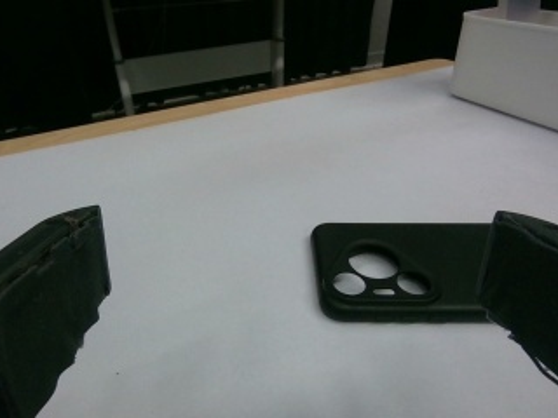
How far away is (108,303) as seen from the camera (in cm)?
21.0

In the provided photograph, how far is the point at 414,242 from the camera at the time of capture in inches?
9.55

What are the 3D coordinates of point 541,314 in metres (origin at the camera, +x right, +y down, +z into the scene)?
(0.051, 0.021, 0.076)

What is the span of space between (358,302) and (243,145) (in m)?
0.224

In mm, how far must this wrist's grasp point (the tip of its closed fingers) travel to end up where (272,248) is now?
141

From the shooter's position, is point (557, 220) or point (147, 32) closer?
point (557, 220)

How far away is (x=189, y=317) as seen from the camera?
0.204 meters

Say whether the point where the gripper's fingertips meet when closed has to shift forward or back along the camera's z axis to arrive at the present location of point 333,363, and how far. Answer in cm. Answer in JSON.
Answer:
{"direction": "forward", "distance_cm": 7.1}

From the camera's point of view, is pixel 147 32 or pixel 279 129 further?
pixel 147 32

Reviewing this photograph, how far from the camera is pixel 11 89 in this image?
160.0 cm

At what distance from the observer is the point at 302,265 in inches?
9.41

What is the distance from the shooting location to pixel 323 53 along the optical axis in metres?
2.549

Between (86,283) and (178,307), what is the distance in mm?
139

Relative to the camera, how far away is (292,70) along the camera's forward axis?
2504 millimetres

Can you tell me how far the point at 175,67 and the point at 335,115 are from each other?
1.462 metres

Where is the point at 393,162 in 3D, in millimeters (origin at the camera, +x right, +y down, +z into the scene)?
(104, -42, 351)

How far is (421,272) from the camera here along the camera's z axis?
21.9cm

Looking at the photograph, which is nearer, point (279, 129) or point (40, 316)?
point (40, 316)

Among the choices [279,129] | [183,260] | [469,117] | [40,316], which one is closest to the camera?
[40,316]

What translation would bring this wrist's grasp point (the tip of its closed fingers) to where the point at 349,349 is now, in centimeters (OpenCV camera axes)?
(3.2, 6.2, 7.7)

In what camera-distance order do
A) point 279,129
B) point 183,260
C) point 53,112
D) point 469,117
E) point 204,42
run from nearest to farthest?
point 183,260 < point 279,129 < point 469,117 < point 53,112 < point 204,42

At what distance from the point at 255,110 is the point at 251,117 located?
0.071ft

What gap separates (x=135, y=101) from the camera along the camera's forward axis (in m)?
1.835

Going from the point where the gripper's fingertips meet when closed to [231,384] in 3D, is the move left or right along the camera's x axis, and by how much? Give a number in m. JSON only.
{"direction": "left", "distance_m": 0.026}

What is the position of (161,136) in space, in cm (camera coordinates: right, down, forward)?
(-12.6, -7.7, 39.7)

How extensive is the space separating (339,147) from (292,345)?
0.233 metres

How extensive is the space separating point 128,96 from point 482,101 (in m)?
1.498
